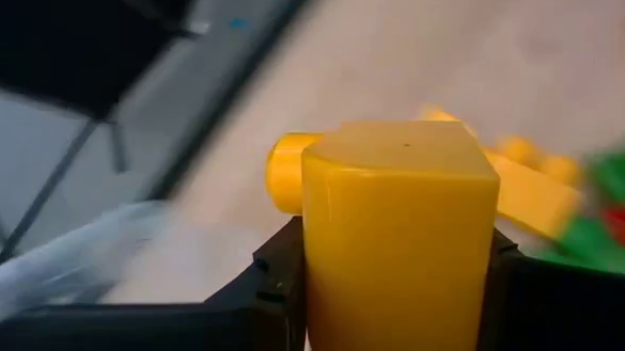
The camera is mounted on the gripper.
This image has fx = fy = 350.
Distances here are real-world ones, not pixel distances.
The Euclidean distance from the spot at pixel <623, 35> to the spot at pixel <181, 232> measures 435 mm.
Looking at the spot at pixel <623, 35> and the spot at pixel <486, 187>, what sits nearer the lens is the spot at pixel <486, 187>.
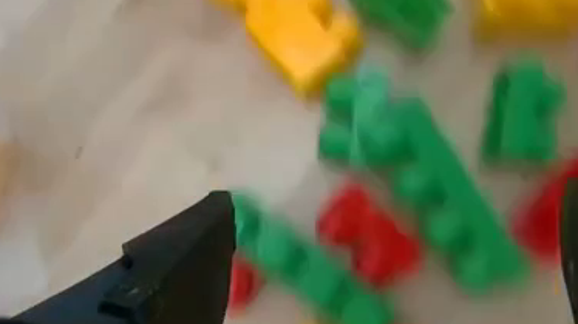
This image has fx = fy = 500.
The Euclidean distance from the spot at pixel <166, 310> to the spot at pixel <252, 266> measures 244 mm.
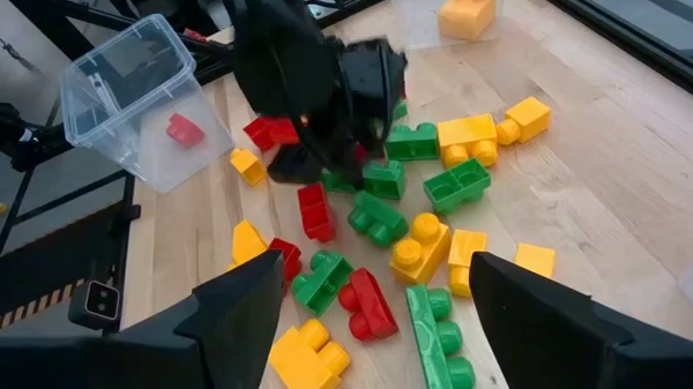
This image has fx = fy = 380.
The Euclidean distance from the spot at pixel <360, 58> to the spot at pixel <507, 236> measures 228 mm.
